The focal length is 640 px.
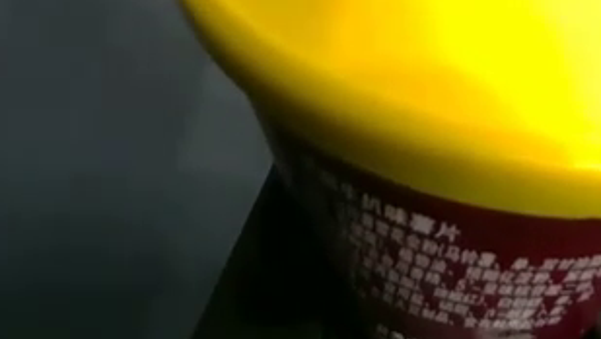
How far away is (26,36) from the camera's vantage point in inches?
12.56

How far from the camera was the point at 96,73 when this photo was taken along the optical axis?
305 mm

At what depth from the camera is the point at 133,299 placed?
0.250m

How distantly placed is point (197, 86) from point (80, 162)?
5.9 cm

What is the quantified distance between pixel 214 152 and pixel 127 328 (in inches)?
3.10

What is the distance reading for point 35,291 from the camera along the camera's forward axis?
25.4 centimetres

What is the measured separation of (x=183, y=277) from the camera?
0.832 feet

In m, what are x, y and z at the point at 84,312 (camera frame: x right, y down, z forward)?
(-0.079, 0.053, 0.249)

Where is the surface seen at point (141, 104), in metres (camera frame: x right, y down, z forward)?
(-0.070, -0.029, 0.294)

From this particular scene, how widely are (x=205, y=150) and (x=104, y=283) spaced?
0.219ft

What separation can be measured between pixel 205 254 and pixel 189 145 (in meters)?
0.051

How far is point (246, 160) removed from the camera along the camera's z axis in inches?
10.90

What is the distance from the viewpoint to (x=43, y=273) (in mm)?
257

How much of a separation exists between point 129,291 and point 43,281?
3.3 centimetres

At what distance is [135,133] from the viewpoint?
0.287 meters

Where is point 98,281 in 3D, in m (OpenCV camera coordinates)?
(-0.076, 0.043, 0.255)

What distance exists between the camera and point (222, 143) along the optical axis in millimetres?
282

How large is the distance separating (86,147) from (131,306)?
0.075 metres
